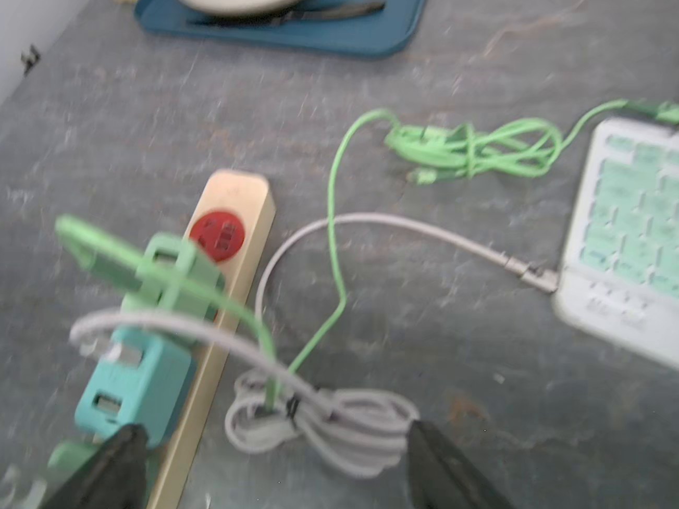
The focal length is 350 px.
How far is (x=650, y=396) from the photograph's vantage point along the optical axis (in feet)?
0.682

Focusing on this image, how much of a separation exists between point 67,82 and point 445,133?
1.239 ft

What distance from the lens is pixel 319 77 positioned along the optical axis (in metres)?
0.312

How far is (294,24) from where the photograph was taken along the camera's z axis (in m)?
0.340

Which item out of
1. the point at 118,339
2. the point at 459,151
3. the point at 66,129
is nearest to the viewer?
the point at 118,339

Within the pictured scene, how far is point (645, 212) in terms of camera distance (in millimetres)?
247

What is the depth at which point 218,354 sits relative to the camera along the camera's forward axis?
19.5cm

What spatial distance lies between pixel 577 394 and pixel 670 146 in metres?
0.172

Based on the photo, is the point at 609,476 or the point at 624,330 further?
the point at 624,330

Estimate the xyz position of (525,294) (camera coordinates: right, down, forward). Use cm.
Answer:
(10.6, 2.1, 23.0)

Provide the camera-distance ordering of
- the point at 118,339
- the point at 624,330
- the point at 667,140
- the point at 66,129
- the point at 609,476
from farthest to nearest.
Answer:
the point at 66,129, the point at 667,140, the point at 624,330, the point at 609,476, the point at 118,339

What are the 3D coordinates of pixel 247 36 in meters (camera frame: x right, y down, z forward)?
(-0.091, -0.200, 0.325)

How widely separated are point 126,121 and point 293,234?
0.203m

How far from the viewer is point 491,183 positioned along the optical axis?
26.3cm

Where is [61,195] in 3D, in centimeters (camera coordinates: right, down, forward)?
(-24.0, -4.8, 26.3)

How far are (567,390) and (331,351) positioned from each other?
0.402 ft

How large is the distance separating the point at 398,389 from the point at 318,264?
3.33 inches

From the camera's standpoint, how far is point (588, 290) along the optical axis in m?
0.225

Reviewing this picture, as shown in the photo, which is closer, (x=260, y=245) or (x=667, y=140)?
(x=260, y=245)

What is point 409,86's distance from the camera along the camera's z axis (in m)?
0.304

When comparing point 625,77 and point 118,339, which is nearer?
point 118,339

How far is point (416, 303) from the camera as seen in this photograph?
0.744 feet

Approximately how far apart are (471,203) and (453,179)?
0.070 ft
